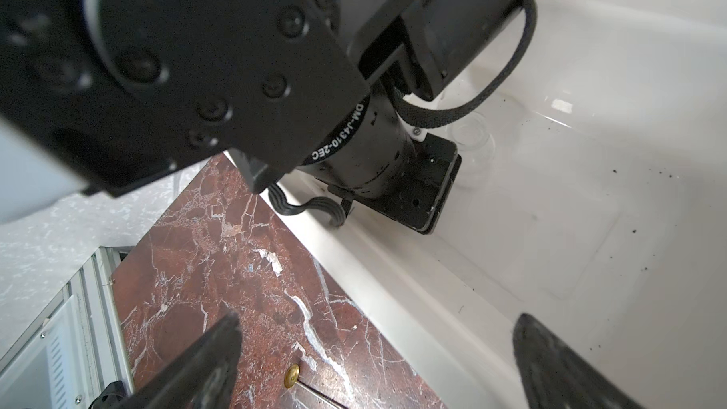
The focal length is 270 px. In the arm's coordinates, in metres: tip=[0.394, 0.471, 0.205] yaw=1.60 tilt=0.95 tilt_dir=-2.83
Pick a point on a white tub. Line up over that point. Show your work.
White tub: at (627, 114)
Going straight down, the gripper lands at: (386, 322)
Offset right in the image ≈ 0.173 m
Offset up in the image ≈ 0.140 m
Image right, in the arm's axes = (cos(yaw), sin(yaw)) = (cos(1.60), sin(1.60)) = (-0.029, 1.000)
Image up, in the arm's axes = (-sin(yaw), cos(yaw)) = (-1.000, -0.029)
Move = offset right × image right + offset up × image up = 0.173 × (-0.029, 1.000) + 0.140 × (-1.000, -0.029) = (-0.145, 0.169) m
Target = tip + move = (0.394, 0.471) + (-0.145, 0.169) = (0.249, 0.640) m
Length of the move = √((-0.145)² + 0.169²) = 0.223 m
Lined up before the move (within 0.02 m)? 0.223 ≥ 0.02, so no
